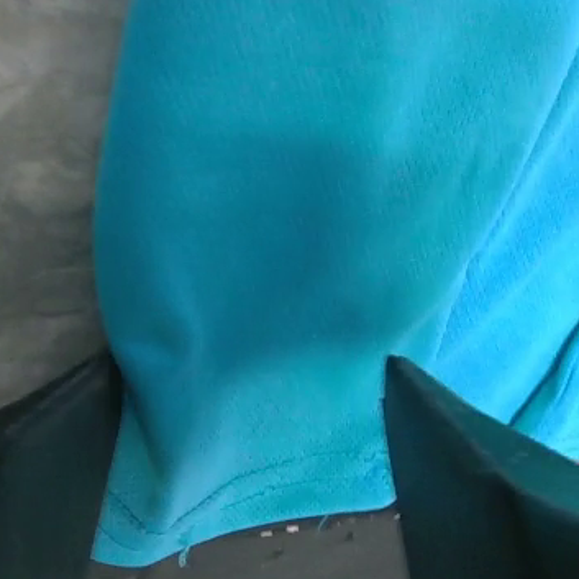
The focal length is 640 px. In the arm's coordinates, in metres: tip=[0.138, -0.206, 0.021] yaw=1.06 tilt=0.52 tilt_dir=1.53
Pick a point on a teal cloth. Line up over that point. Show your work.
Teal cloth: pixel (478, 136)
Spot straight below the gripper: (240, 349)
Gap right in the image ≈ 0.061 m
Gap up in the image ≈ 0.043 m
Image right, in the arm's axes = (cos(yaw), sin(yaw)) = (cos(1.06), sin(1.06)) = (0.489, 0.872)
Image up, in the arm's axes = (-sin(yaw), cos(yaw)) = (-0.872, 0.489)
Move = gap right · image right + gap up · image up = 0.061 · (0.489, 0.872) + 0.043 · (-0.872, 0.489) = (-0.008, 0.074) m
New position = tip + move = (0.138, -0.206) + (-0.008, 0.074) = (0.130, -0.132) m
Distance to move = √((-0.008)² + 0.074²) = 0.074 m
Lined up to begin with (within 0.02 m)? 0.074 ≥ 0.02, so no
